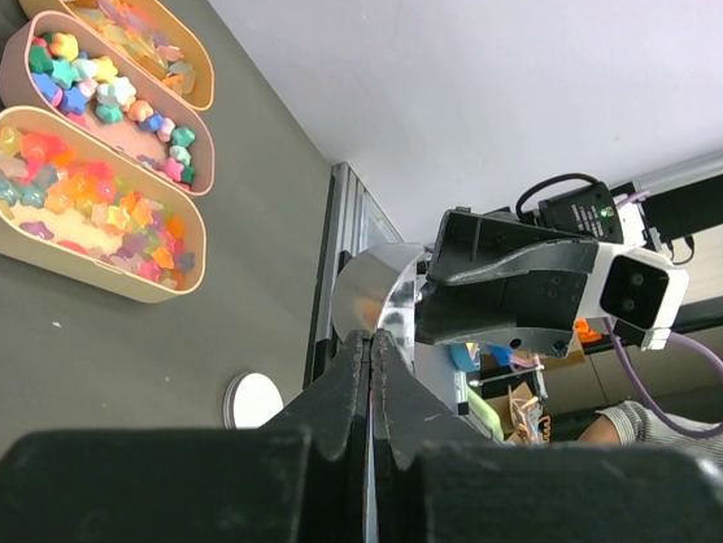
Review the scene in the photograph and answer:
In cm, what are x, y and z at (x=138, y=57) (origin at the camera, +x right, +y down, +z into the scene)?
(-22.5, -21.5, 51.1)

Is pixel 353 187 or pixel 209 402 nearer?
pixel 209 402

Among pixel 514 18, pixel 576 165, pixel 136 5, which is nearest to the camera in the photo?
pixel 136 5

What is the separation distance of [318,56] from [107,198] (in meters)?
0.489

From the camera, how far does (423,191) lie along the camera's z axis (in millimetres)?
1020

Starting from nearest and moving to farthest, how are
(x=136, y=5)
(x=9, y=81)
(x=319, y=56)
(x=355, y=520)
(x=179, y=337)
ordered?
(x=355, y=520) → (x=9, y=81) → (x=179, y=337) → (x=136, y=5) → (x=319, y=56)

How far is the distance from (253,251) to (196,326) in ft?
0.491

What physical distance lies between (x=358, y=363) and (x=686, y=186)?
1.111 meters

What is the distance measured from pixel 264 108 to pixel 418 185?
373mm

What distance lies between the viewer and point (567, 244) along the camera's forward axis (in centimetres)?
32.0

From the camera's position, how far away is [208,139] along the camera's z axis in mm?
530

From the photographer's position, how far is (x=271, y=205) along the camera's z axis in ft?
2.258

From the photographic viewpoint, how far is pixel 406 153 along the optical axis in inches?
37.18

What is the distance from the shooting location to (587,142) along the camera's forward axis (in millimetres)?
902

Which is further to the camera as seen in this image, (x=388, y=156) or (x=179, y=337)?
(x=388, y=156)

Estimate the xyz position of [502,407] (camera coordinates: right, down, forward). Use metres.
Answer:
(0.869, 0.833, 3.091)

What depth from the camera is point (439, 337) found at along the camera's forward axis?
11.64 inches

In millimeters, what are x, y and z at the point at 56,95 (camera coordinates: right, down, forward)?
(-240, -139, 400)

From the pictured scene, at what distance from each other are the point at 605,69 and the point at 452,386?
0.683 metres

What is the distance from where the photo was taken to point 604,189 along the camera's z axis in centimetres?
39.6

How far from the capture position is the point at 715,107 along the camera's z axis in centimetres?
83.1

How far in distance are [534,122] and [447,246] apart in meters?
0.646

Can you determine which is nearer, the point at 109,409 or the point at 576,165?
the point at 109,409
